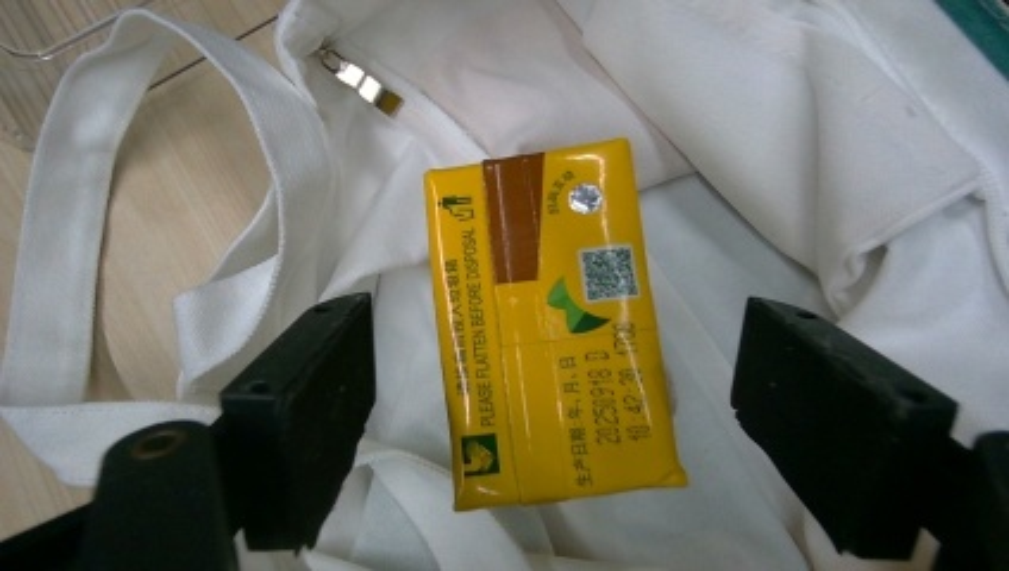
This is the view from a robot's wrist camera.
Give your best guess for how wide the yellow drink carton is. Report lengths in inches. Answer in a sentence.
I'd put it at 1.5 in.
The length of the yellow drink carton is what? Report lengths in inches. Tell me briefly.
Estimated 2.4 in.
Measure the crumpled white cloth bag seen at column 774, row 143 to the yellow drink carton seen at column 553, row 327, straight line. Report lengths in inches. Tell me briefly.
Looks like 5.3 in.
